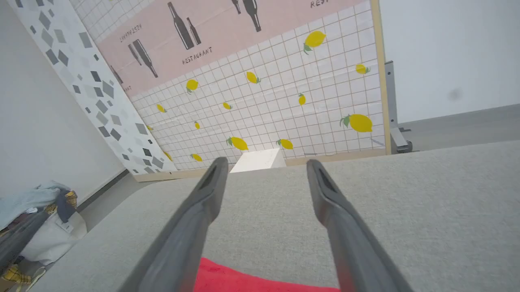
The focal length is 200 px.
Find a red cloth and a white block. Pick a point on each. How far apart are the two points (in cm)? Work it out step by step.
Red cloth: at (219, 279), depth ≈ 23.9 cm
White block: at (262, 159), depth ≈ 95.8 cm
Gap across the image ≈ 11.0 cm
Depth gap = 95.8 - 23.9 = 71.9 cm
Total distance = √(gap across the image² + depth gap²) = √(11.0² + 71.9²) = 72.7 cm
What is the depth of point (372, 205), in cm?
27.8
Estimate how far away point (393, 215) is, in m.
0.253
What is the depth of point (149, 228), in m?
0.413
